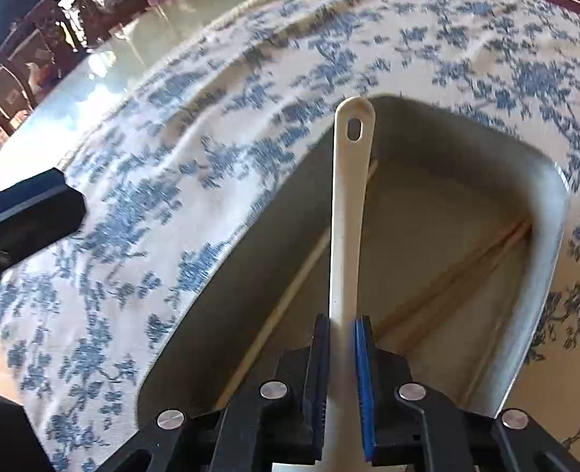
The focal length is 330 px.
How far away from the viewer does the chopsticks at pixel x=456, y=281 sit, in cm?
The camera is 15.8 cm from the chopsticks at pixel x=456, y=281.
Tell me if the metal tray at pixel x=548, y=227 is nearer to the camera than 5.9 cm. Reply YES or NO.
NO.
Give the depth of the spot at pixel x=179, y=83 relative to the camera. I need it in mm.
Roughly 336 mm.
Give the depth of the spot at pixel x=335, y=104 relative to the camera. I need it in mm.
251 mm, roughly.
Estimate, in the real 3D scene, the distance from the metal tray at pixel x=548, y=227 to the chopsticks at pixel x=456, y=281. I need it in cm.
roughly 5.7 cm
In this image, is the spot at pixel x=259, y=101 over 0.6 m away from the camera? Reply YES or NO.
NO.
